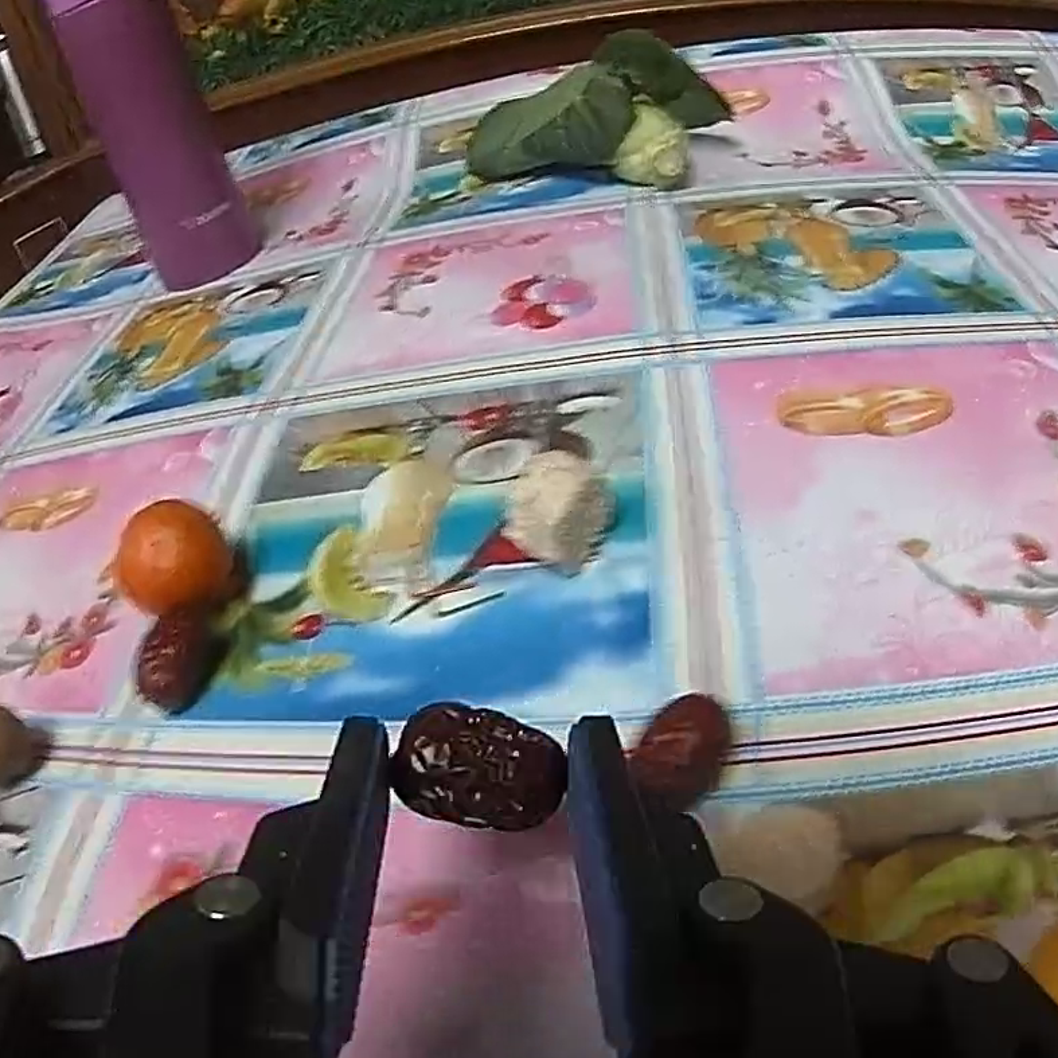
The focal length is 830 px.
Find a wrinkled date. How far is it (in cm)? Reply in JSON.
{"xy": [463, 764], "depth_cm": 11.8}
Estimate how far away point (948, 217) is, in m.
0.306
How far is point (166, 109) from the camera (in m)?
0.371
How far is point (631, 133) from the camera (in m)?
0.367
